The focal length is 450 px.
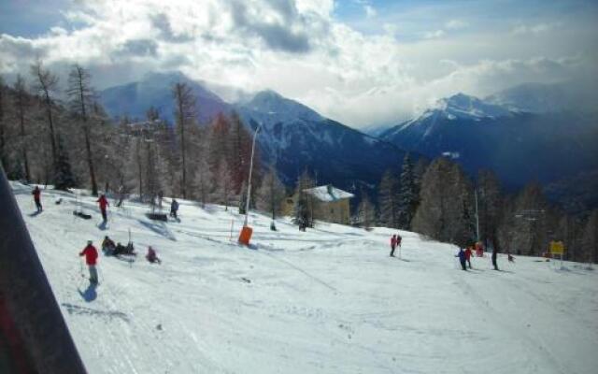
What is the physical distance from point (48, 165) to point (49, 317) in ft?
198

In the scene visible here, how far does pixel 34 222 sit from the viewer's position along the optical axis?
23.2 metres

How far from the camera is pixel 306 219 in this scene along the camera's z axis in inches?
2375

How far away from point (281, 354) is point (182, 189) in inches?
1945

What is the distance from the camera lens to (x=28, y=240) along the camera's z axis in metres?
1.31

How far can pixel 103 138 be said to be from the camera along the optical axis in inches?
1932

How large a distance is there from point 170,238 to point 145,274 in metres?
9.29

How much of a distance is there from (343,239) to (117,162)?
33264 millimetres

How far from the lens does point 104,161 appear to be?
51.2m

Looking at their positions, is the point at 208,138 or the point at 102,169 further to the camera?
the point at 208,138

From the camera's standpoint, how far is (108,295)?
13.6 meters

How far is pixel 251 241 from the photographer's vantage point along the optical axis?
32438 millimetres

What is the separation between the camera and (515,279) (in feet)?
97.1

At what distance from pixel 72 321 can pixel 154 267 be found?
9.63 metres

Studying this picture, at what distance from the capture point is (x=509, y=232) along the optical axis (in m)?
78.5

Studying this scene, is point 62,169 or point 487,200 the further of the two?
point 487,200

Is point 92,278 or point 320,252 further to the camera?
point 320,252

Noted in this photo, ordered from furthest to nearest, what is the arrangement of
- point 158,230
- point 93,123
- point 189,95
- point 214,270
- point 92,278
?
point 189,95 > point 93,123 > point 158,230 > point 214,270 > point 92,278

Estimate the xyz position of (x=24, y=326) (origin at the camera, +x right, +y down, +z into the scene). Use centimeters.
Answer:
(-73, 37, 119)

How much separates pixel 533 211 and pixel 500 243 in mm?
8184

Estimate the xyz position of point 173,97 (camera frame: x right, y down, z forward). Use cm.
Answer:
(-1673, -1188, 5934)

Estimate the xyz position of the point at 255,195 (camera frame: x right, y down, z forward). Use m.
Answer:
(-6.52, 1.33, 66.88)

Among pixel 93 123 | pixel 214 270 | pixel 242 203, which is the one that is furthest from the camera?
pixel 242 203
